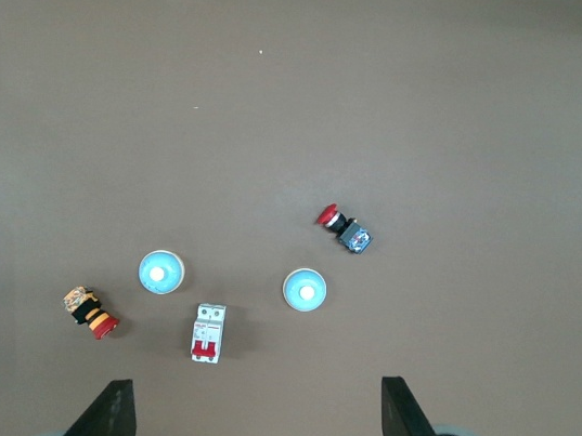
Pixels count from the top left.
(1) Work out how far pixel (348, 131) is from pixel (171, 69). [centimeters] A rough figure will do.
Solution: 28 cm.
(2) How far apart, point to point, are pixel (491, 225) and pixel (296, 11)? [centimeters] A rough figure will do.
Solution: 44 cm.
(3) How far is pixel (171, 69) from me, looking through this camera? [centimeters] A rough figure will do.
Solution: 62 cm.
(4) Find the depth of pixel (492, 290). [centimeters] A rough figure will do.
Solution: 65 cm.
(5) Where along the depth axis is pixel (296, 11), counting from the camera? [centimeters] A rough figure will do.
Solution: 64 cm.
